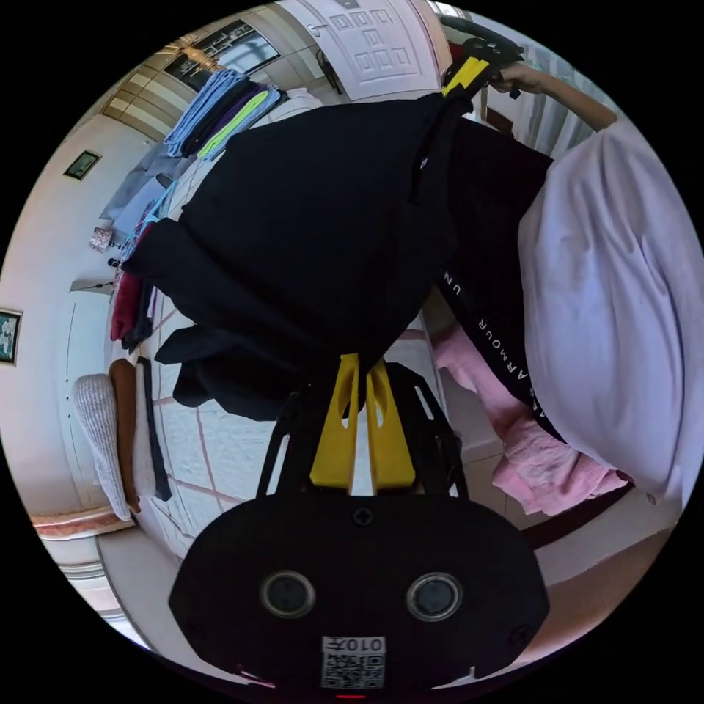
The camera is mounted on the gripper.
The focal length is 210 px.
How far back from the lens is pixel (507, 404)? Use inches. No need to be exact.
15 inches.
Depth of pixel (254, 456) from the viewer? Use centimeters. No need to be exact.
27 centimeters.
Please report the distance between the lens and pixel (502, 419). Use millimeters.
404 millimeters.
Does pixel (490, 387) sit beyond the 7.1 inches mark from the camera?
Yes.
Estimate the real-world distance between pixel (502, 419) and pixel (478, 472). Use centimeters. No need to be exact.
52 centimeters.
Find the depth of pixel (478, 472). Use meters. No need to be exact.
0.73 meters.
